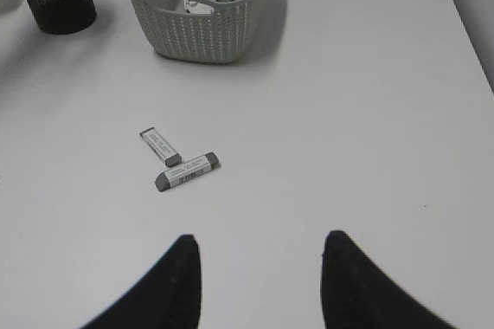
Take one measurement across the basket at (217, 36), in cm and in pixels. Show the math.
Actual span ≈ 13.8 cm
Edge pixels: (139, 22), (258, 22)
Apparent span = 258 − 139 = 119 px
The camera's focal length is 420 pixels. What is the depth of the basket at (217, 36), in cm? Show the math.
Depth = focal length × actual span / apparent span = 420 × 13.8 / 119 = 48.7 cm
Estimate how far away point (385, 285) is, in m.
0.089
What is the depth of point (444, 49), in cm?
56.1
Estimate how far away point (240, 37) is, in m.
0.501
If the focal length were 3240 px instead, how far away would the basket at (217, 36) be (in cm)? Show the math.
Depth = focal length × actual span / apparent span = 3240 × 13.8 / 119 = 375.7 cm
